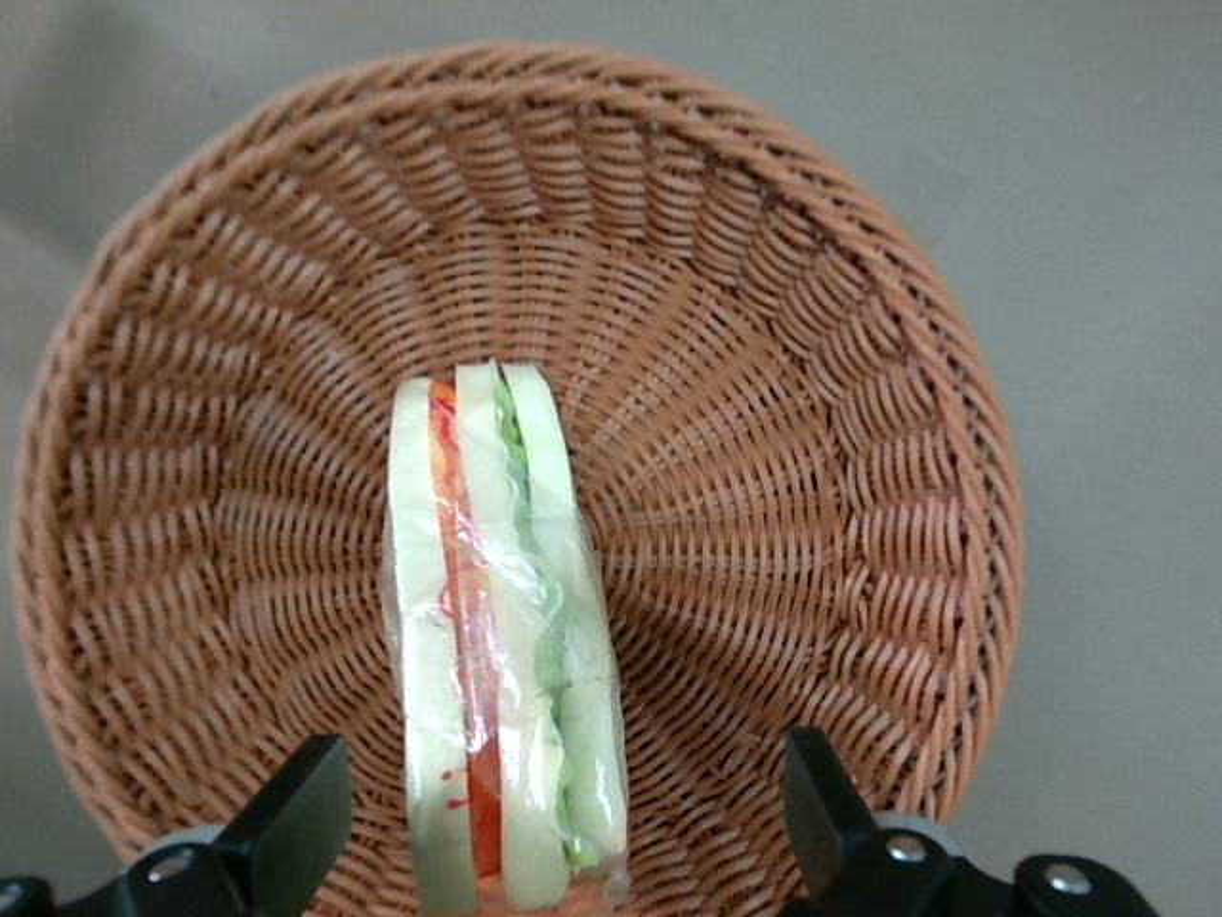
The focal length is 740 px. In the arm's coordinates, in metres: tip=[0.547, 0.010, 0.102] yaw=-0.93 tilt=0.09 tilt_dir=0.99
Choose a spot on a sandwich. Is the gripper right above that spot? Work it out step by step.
Sandwich: at (499, 650)
Going straight down, the gripper lands at: (563, 699)
Error right in the image ~ -0.016 m
Error up in the image ~ 0.011 m
Image right, in the arm's axes = (cos(yaw), sin(yaw)) = (cos(-0.93), sin(-0.93)) = (0.598, -0.802)
Image up, in the arm's axes = (-sin(yaw), cos(yaw)) = (0.802, 0.598)
Move = error right * image right + error up * image up = -0.016 * (0.598, -0.802) + 0.011 * (0.802, 0.598) = (-0.001, 0.019) m
New position = tip + move = (0.547, 0.010) + (-0.001, 0.019) = (0.546, 0.029) m
Length of the move = sqrt((-0.001)**2 + 0.019**2) = 0.019 m
Lined up (within 0.02 m)? 0.019 < 0.02, so yes
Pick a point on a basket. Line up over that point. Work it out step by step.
Basket: at (802, 342)
Going straight down, the gripper lands at: (563, 699)
Error right in the image ~ 0.072 m
Error up in the image ~ 0.086 m
Image right, in the arm's axes = (cos(yaw), sin(yaw)) = (cos(-0.93), sin(-0.93)) = (0.598, -0.802)
Image up, in the arm's axes = (-sin(yaw), cos(yaw)) = (0.802, 0.598)
Move = error right * image right + error up * image up = 0.072 * (0.598, -0.802) + 0.086 * (0.802, 0.598) = (0.112, -0.006) m
New position = tip + move = (0.547, 0.010) + (0.112, -0.006) = (0.659, 0.004) m
Length of the move = sqrt(0.112**2 + (-0.006)**2) = 0.112 m
Lined up before the move (within 0.02 m)? 0.112 >= 0.02, so no
